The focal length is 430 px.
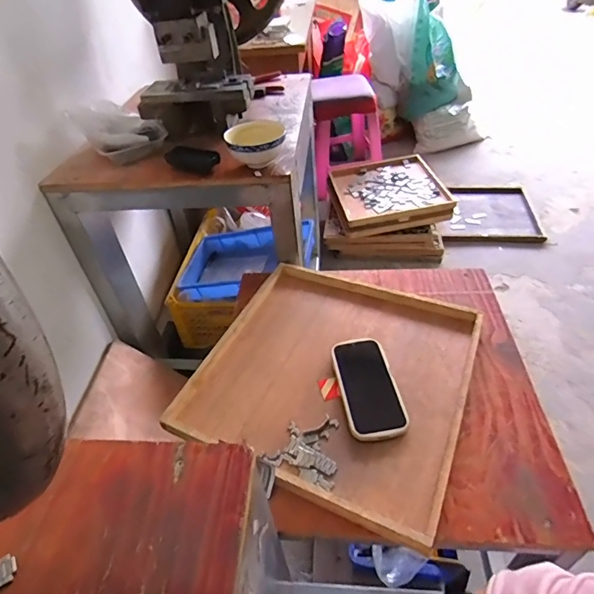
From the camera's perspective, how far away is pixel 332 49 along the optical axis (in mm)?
2039

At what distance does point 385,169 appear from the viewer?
5.923 ft

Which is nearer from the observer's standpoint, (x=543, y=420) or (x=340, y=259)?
(x=543, y=420)

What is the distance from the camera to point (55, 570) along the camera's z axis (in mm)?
349

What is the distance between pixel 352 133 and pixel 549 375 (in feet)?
5.08

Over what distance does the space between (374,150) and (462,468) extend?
183.4cm

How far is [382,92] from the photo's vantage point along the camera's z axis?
2287mm

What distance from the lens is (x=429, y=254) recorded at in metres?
1.66

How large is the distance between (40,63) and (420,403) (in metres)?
0.96

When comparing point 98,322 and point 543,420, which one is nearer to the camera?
point 543,420

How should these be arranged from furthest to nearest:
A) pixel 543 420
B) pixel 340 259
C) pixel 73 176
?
pixel 340 259, pixel 73 176, pixel 543 420

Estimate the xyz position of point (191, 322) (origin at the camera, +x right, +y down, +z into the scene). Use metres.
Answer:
(-0.302, 0.070, 1.220)

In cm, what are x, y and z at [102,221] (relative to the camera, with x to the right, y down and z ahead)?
(-43.9, -17.0, 94.7)

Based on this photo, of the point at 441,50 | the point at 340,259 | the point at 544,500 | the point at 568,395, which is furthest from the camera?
the point at 441,50

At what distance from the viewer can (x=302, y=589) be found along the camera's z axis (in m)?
0.79

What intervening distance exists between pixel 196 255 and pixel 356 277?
0.63 m

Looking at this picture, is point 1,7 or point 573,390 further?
point 573,390

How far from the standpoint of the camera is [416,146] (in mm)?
2382

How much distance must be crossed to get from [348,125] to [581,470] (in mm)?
1857

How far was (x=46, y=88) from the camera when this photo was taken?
84.6cm

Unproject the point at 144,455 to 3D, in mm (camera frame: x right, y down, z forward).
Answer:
(-144, 148, 408)

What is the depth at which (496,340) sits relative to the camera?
747 millimetres

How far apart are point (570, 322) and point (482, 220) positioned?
1.920 feet
